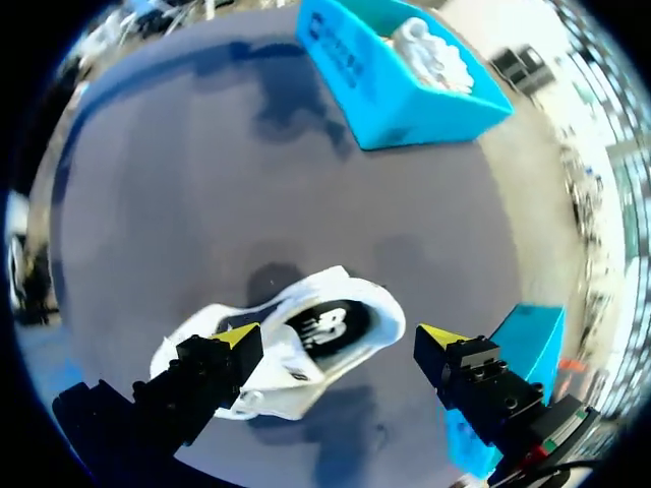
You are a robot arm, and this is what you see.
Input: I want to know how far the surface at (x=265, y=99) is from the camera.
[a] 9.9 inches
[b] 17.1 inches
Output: [a]
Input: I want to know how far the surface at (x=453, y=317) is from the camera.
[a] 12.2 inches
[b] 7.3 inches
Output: [a]
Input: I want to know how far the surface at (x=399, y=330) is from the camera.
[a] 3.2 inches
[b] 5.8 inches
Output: [b]
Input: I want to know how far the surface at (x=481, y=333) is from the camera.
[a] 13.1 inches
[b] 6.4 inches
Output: [a]
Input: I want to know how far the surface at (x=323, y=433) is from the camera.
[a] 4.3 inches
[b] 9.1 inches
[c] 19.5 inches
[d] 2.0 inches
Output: [b]
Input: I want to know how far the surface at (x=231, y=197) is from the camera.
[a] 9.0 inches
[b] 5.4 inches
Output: [a]
